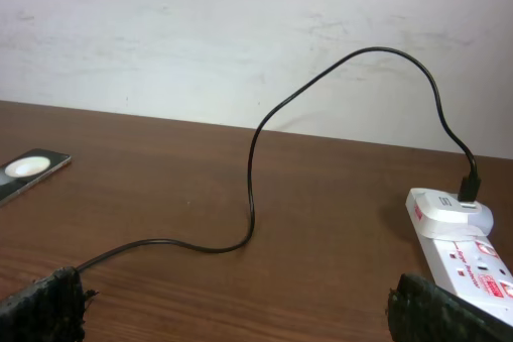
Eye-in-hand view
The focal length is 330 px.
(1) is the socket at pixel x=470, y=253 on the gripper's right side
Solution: Yes
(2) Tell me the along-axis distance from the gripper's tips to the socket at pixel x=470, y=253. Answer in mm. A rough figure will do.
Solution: 184 mm
